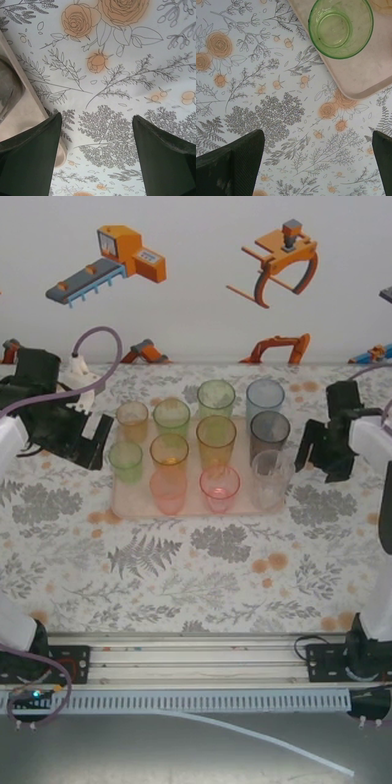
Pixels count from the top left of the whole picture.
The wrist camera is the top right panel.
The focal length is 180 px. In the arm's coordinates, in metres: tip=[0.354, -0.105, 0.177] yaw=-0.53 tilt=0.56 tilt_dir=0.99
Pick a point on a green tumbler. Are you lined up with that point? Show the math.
Green tumbler: at (340, 26)
Going straight down, the gripper lands at: (315, 92)
Offset right in the image ≈ 0.039 m
Offset up in the image ≈ 0.102 m
Image right, in the arm's axes = (cos(yaw), sin(yaw)) = (cos(-0.53), sin(-0.53)) = (0.863, -0.506)
Image up, in the arm's axes = (-sin(yaw), cos(yaw)) = (0.506, 0.863)
Move = offset right × image right + offset up × image up = 0.039 × (0.863, -0.506) + 0.102 × (0.506, 0.863) = (0.085, 0.068) m
Target = tip + move = (0.354, -0.105) + (0.085, 0.068) = (0.439, -0.037) m
Distance to move = √(0.085² + 0.068²) = 0.109 m
Lined up (within 0.02 m)? 0.109 ≥ 0.02, so no
